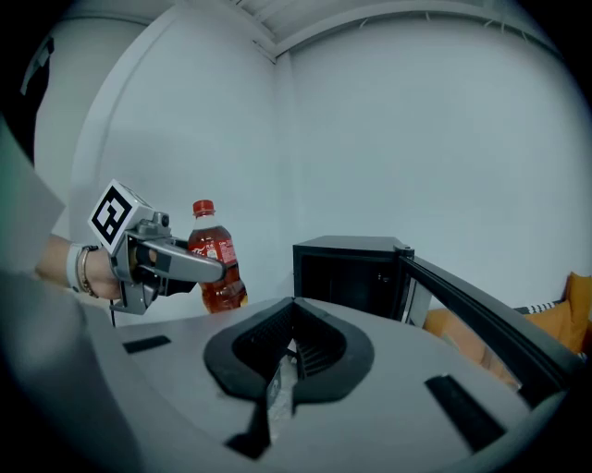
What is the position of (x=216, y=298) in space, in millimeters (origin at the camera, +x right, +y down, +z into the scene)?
(-94, 77, 144)

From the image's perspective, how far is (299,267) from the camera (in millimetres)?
508

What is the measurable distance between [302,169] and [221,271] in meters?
0.84

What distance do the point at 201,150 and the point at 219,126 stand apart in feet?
0.59

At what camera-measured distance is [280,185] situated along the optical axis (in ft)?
2.92

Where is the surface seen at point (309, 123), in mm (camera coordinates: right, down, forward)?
(84, -729, 776)

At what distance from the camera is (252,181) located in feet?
2.45

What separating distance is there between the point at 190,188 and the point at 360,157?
830mm

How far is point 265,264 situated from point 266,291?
181 mm

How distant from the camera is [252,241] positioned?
0.76m

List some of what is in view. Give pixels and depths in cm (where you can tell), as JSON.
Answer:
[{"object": "bottle", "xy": [222, 246], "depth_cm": 15.4}, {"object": "fridge", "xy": [351, 272]}]

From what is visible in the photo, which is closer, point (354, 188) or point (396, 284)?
point (396, 284)

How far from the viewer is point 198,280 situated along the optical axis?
12.8 cm

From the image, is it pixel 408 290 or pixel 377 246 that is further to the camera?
pixel 377 246

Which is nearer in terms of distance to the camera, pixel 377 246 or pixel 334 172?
pixel 377 246

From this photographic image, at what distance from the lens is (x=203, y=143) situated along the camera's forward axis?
1.631 ft

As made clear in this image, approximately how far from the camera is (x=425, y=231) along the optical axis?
528 millimetres

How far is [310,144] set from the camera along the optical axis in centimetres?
79.1
